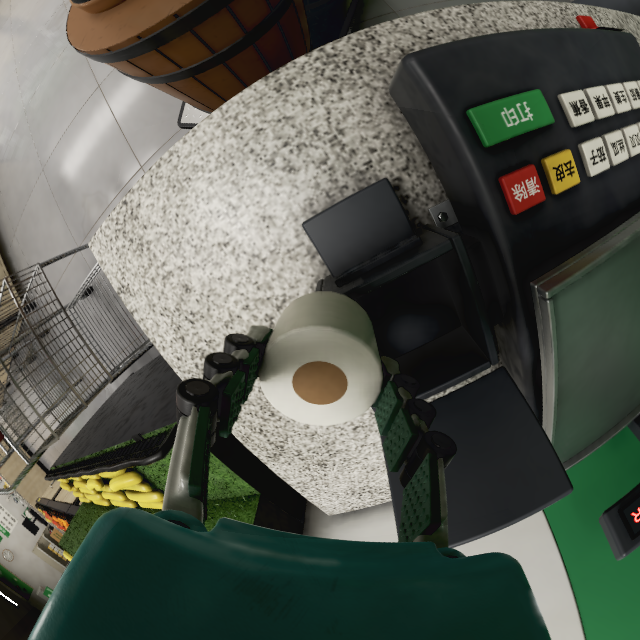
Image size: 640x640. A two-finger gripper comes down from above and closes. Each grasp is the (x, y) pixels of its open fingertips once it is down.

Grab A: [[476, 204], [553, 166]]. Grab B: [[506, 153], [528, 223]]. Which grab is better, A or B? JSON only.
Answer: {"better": "B", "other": "blocked"}

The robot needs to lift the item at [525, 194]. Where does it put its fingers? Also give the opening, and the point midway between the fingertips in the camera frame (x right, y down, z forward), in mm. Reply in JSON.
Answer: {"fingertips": [[513, 158], [526, 218]], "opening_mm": 44, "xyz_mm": [140, -92, 143]}

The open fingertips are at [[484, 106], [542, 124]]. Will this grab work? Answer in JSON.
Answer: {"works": false, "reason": "too_narrow"}

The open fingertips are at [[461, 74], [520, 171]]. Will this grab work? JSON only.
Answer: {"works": false, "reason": "blocked"}

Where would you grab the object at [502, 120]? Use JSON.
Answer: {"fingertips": [[495, 85], [527, 149]]}

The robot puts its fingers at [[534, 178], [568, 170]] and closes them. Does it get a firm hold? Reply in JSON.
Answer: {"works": false, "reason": "finger_hits_object"}

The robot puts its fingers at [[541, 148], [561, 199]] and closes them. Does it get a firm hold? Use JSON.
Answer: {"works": true}

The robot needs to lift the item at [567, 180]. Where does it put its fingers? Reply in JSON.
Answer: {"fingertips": [[547, 138], [567, 202]]}

